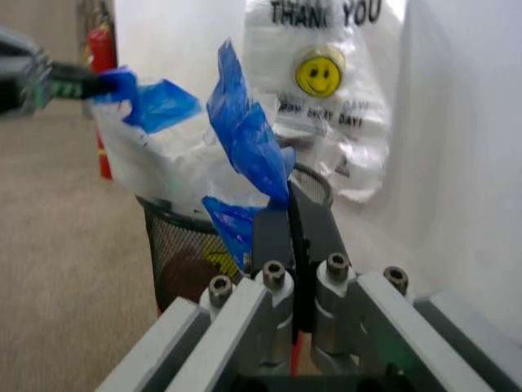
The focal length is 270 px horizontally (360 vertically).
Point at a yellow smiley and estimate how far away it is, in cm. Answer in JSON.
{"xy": [318, 75], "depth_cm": 54.2}
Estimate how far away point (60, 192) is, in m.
0.946
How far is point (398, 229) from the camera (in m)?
0.531
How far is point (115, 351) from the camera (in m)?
0.461
